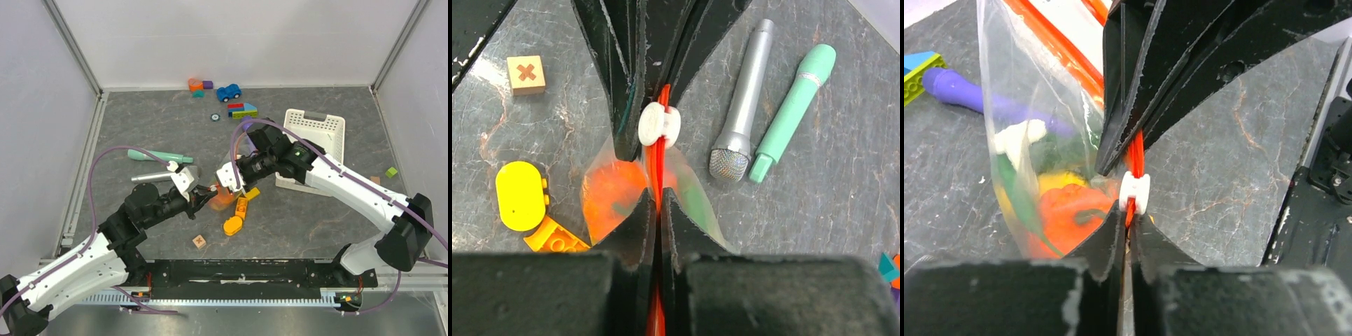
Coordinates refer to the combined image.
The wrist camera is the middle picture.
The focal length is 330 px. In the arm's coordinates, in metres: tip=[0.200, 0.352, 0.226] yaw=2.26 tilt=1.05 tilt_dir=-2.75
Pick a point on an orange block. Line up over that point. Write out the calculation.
Orange block: at (552, 238)
Going straight down, the gripper lands at: (571, 189)
Offset right in the picture ≈ -0.020 m
Offset up in the picture ≈ -0.045 m
Picture right, in the arm's axes = (cos(yaw), sin(yaw)) = (cos(2.26), sin(2.26)) = (-0.636, 0.772)
Picture up, in the arm's axes = (-sin(yaw), cos(yaw)) = (-0.772, -0.636)
Move = offset right × picture right + offset up × picture up = -0.020 × (-0.636, 0.772) + (-0.045) × (-0.772, -0.636) = (0.047, 0.013) m
New position = tip + move = (0.200, 0.352) + (0.047, 0.013) = (0.247, 0.365) m
Length of the move = √(0.047² + 0.013²) = 0.049 m
Lined up before moving (within 0.02 m)? 0.049 ≥ 0.02, so no
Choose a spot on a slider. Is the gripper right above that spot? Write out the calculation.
Slider: at (659, 123)
Going straight down, the gripper lands at: (571, 189)
Offset right in the picture ≈ -0.015 m (measured parallel to the ground, though from here the point appears right of the landing spot)
Offset up in the picture ≈ 0.026 m
Picture right, in the arm's axes = (cos(yaw), sin(yaw)) = (cos(2.26), sin(2.26)) = (-0.636, 0.772)
Picture up, in the arm's axes = (-sin(yaw), cos(yaw)) = (-0.772, -0.636)
Move = offset right × picture right + offset up × picture up = -0.015 × (-0.636, 0.772) + 0.026 × (-0.772, -0.636) = (-0.011, -0.028) m
New position = tip + move = (0.200, 0.352) + (-0.011, -0.028) = (0.189, 0.324) m
Length of the move = √((-0.011)² + (-0.028)²) = 0.030 m
Lined up (within 0.02 m)? 0.030 ≥ 0.02, so no
